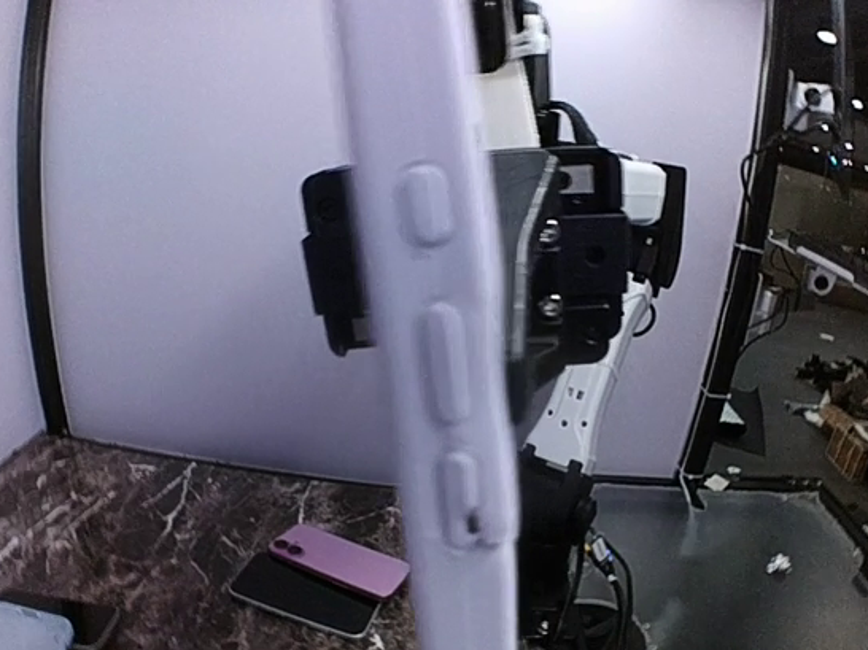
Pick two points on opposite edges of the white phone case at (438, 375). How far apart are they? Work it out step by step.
Physical size ≈ 1.1 cm
Opposite edges: (389, 382), (504, 367)
Size in pixels = √((504 - 389)² + (382 - 367)²) = 116 px
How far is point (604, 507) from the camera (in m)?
0.691
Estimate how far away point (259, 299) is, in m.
0.673
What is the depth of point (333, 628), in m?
0.457
